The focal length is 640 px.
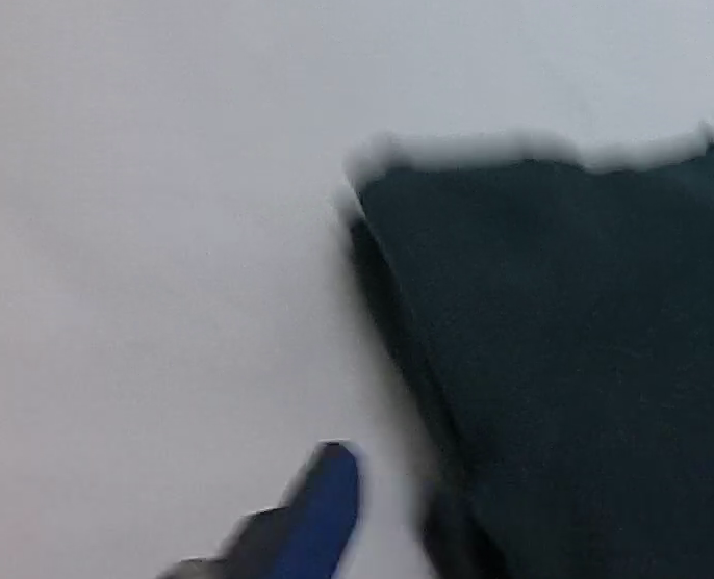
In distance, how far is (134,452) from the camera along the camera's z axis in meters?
0.206

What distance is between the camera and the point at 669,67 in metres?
0.456

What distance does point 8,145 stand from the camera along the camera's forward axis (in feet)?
1.024

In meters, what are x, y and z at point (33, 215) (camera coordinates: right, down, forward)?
(-0.158, -0.033, 0.277)

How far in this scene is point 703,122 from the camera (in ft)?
1.303

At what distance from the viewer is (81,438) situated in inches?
8.14

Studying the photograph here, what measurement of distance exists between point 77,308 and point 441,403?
5.93 inches

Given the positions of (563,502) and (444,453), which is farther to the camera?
(444,453)

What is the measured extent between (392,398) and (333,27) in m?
0.303

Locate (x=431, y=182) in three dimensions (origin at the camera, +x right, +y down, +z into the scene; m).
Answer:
(0.032, -0.047, 0.276)

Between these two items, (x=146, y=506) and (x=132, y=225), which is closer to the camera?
(x=146, y=506)

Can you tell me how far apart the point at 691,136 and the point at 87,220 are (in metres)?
0.373

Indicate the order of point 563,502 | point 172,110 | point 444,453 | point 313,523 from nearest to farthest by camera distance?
1. point 313,523
2. point 563,502
3. point 444,453
4. point 172,110

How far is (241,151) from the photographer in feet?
1.053

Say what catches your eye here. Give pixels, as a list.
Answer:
- dark green garment (644, 393)

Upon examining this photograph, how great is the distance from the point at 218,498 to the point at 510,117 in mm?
278

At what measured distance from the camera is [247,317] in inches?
9.81

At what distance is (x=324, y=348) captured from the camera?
0.797ft
